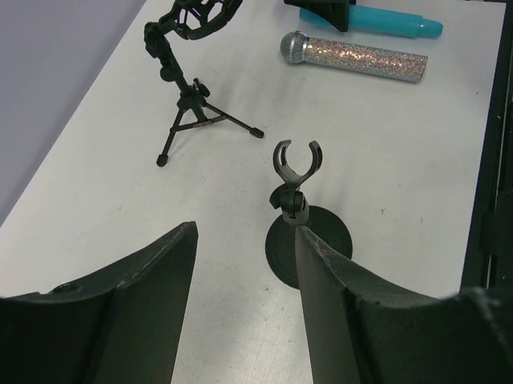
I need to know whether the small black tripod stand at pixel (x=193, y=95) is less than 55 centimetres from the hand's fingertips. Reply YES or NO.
YES.

